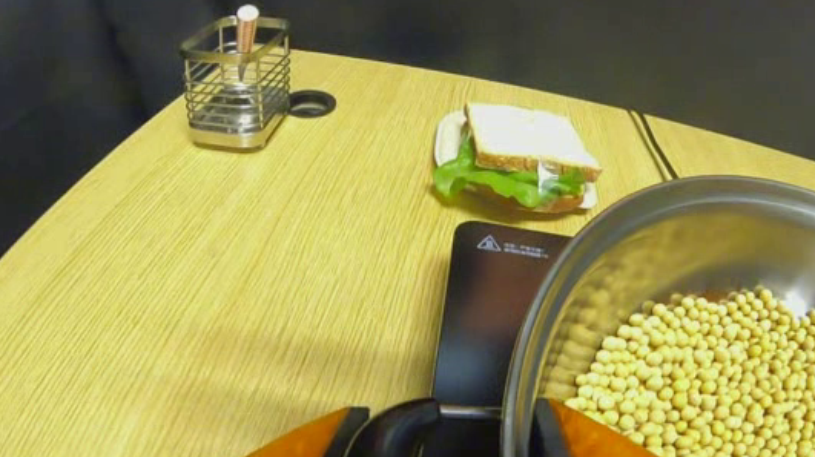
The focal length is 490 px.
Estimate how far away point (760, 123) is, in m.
0.622
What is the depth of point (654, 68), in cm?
60.1
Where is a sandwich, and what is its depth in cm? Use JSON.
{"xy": [514, 155], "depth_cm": 38.0}
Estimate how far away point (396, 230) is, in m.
0.347
